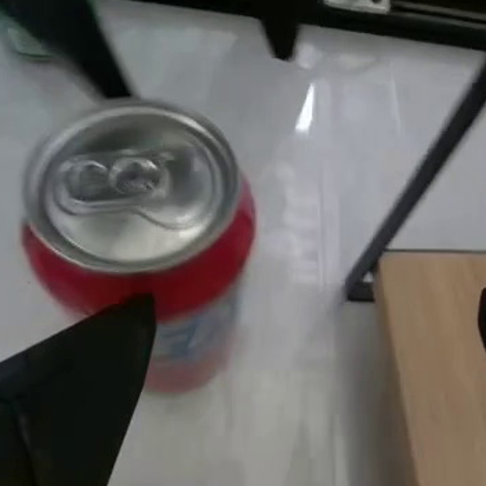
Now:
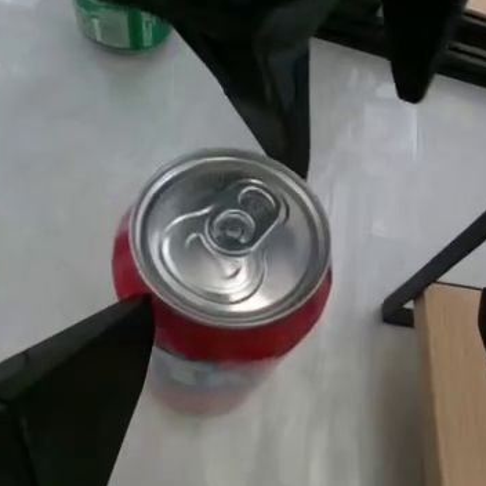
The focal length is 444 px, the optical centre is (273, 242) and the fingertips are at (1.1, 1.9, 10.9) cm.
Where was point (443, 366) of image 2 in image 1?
[406, 339]
